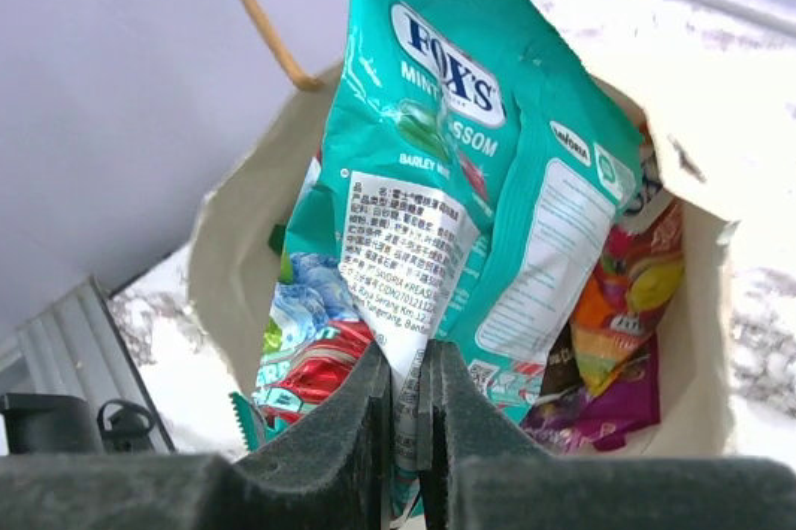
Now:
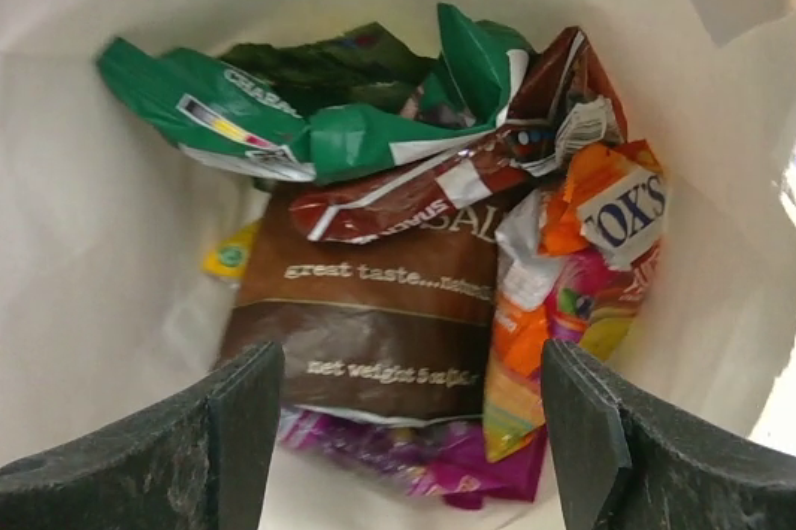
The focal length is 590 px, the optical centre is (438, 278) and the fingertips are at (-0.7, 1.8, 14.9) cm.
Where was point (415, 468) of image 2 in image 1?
[565, 430]
